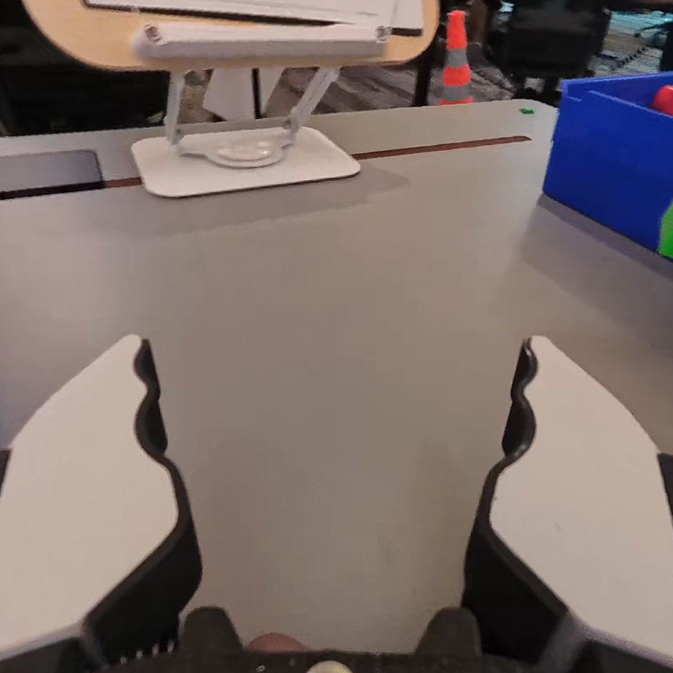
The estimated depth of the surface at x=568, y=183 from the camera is 48 cm.
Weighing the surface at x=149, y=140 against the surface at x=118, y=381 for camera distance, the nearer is the surface at x=118, y=381.
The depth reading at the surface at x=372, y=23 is 44 cm.
